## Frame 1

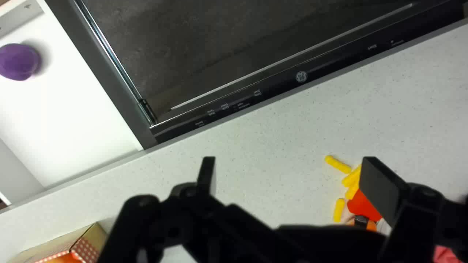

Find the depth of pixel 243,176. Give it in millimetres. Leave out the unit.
520
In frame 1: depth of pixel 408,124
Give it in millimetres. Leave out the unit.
459
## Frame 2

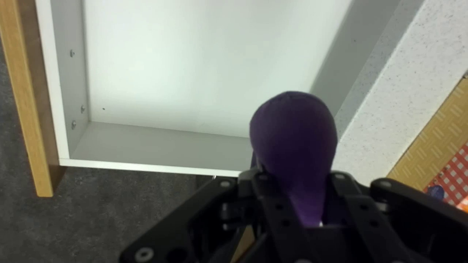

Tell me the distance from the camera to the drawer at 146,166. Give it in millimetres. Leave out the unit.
387
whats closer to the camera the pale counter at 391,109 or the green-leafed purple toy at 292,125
green-leafed purple toy
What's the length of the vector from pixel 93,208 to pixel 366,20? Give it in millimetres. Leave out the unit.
1706
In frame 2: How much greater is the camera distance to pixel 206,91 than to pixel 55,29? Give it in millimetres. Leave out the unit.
180
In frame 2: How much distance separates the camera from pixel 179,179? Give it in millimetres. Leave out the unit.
1569
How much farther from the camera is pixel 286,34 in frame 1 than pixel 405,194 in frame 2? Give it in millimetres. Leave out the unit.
1113
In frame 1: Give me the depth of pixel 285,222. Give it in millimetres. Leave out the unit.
558
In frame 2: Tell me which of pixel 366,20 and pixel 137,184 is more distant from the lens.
pixel 137,184
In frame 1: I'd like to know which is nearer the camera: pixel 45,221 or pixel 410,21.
pixel 410,21
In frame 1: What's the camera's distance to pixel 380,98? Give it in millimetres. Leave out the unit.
445
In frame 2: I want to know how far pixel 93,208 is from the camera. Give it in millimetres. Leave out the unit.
1592
